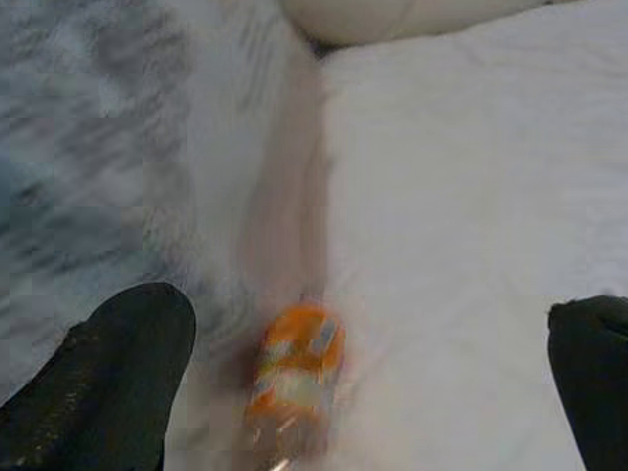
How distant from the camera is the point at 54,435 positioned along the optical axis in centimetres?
5.9

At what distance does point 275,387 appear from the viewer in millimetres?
355

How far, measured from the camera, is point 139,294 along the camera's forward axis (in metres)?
0.095

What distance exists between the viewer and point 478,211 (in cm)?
54.4

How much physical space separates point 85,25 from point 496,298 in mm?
330

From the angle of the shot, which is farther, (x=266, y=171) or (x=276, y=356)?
(x=266, y=171)

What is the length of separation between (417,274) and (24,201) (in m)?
0.346

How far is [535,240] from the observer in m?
0.487

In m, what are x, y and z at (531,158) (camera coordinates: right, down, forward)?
(0.233, -0.082, 0.610)

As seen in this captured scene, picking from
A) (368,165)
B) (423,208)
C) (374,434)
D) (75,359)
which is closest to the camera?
(75,359)

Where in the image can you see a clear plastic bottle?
(280, 460)

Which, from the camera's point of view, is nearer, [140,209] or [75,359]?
[75,359]

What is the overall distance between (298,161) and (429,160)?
0.149 metres

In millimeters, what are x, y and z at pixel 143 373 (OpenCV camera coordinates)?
(-23, 19, 77)

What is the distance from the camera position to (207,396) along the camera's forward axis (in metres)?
0.297

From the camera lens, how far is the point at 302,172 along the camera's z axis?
654 millimetres

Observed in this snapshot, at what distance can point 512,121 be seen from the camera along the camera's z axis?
0.698 metres

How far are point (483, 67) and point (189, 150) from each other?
0.625 metres
